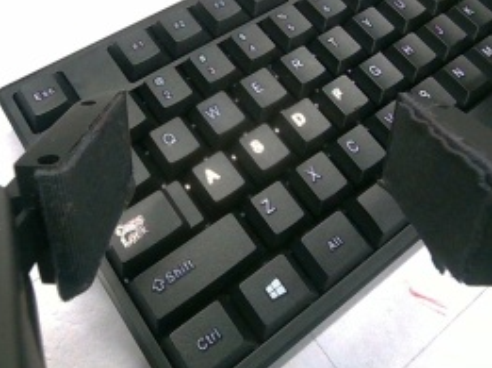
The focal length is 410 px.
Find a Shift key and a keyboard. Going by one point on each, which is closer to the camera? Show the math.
Shift key: at (178, 284), depth ≈ 11.9 cm
Keyboard: at (262, 72), depth ≈ 15.1 cm
Compare the depths: 11.9 < 15.1
Closer to the camera: Shift key
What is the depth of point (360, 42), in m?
0.17
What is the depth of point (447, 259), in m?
0.08
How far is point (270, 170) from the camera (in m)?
0.14
